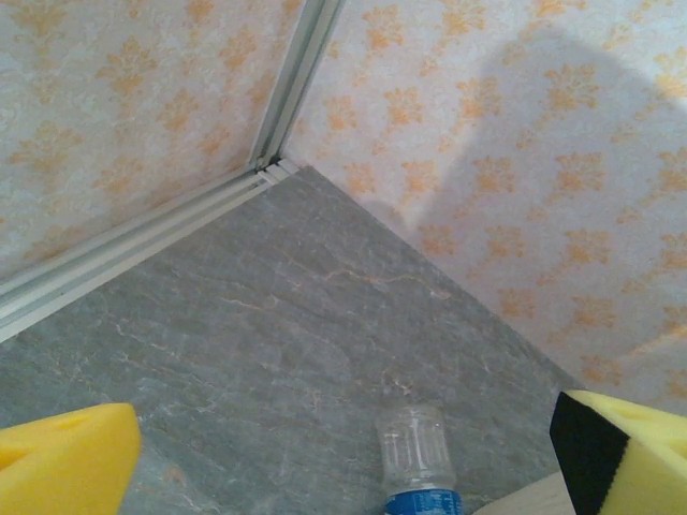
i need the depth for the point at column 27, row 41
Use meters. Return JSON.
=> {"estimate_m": 0.278}
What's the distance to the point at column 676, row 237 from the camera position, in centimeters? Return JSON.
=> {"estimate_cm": 45.7}
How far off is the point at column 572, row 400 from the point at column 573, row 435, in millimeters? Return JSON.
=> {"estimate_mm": 7}
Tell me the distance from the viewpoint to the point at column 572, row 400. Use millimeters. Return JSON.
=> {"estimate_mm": 85}
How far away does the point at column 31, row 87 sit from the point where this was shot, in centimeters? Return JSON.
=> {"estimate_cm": 30.1}
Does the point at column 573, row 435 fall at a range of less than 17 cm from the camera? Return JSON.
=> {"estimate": true}
